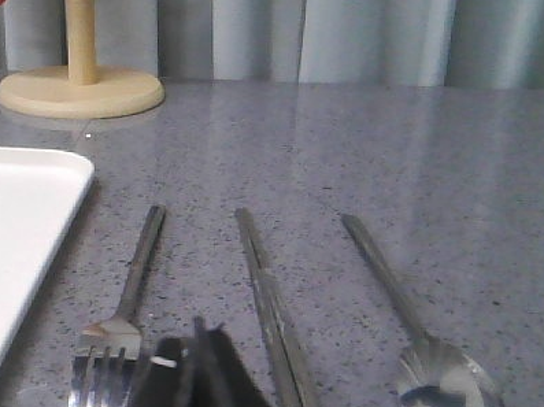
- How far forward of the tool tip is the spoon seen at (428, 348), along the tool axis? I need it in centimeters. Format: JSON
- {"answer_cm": 14.0}
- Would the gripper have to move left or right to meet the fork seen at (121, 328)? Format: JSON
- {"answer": "left"}
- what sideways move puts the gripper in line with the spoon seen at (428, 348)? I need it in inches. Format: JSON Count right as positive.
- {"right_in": 3.7}
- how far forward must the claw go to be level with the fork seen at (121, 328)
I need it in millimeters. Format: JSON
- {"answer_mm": 138}
